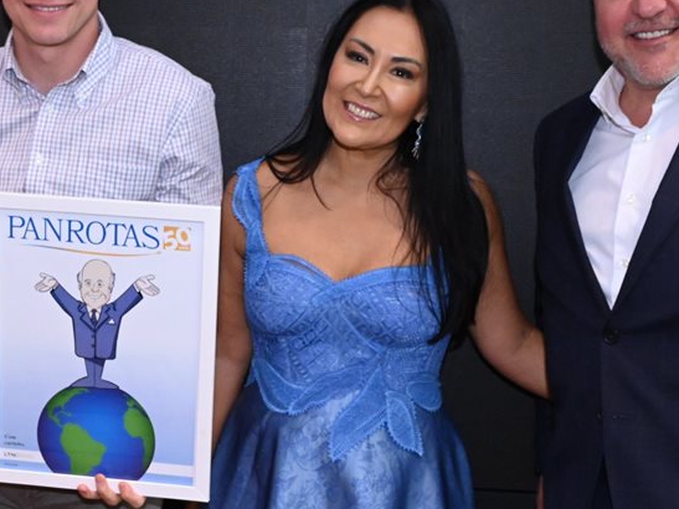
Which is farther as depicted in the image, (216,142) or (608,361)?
(216,142)

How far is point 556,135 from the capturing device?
93.3 inches

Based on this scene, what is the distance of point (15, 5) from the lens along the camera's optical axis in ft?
7.90

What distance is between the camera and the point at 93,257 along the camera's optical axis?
211cm

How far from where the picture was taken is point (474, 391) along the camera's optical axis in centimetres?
299

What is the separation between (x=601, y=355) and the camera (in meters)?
2.10

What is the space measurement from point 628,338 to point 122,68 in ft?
3.69

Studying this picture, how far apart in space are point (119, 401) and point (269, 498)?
33cm

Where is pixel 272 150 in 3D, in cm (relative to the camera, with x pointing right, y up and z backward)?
(-15, 23, -273)

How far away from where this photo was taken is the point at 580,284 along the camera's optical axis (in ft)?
7.07

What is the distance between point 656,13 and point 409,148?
1.73 feet

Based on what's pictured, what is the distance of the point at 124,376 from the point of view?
7.11ft

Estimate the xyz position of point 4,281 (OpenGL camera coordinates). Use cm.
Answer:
(-59, -5, -214)

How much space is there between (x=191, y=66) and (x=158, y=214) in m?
0.90

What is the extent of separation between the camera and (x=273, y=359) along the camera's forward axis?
232 centimetres

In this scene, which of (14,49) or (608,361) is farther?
(14,49)

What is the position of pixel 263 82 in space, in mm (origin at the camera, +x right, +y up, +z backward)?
(-180, 405, -2924)

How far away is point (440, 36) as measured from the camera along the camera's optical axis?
232cm

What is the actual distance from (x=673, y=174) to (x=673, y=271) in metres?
0.16

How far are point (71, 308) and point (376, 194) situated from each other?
2.06 ft
